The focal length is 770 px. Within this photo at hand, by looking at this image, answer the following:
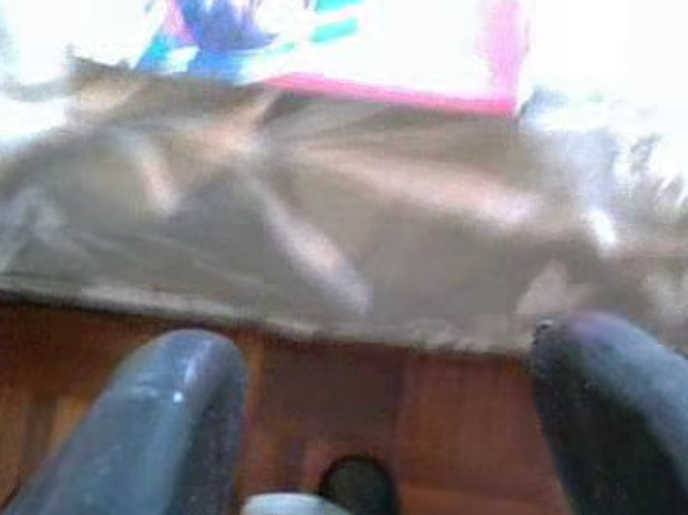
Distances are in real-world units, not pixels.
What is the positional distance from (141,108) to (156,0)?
0.040 meters

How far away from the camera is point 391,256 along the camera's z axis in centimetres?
30.3

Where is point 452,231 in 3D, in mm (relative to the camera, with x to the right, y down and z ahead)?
(41, -9, 287)

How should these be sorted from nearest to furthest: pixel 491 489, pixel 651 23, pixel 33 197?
1. pixel 651 23
2. pixel 33 197
3. pixel 491 489

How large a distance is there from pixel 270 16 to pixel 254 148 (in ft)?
0.161

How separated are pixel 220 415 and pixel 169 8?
0.202 meters

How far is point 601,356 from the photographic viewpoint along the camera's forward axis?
82 millimetres

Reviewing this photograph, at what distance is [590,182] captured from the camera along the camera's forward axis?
0.266 metres

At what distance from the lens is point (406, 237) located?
0.293 meters

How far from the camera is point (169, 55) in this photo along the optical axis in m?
0.259

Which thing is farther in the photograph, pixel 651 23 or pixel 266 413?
pixel 266 413

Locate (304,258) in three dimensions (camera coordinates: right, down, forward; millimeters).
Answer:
(-17, 1, 319)

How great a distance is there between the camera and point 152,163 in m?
0.294

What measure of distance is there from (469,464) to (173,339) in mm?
613

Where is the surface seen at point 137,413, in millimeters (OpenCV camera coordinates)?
(-20, 15, 72)

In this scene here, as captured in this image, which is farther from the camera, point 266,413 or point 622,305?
point 266,413

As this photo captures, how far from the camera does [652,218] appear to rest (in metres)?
0.268

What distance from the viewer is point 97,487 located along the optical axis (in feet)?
0.203

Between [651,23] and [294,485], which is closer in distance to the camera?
[651,23]

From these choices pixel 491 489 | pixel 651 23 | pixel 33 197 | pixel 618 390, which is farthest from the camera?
pixel 491 489

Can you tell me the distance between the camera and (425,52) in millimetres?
246

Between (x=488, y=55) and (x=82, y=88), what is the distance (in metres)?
0.143

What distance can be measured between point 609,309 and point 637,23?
0.118 m
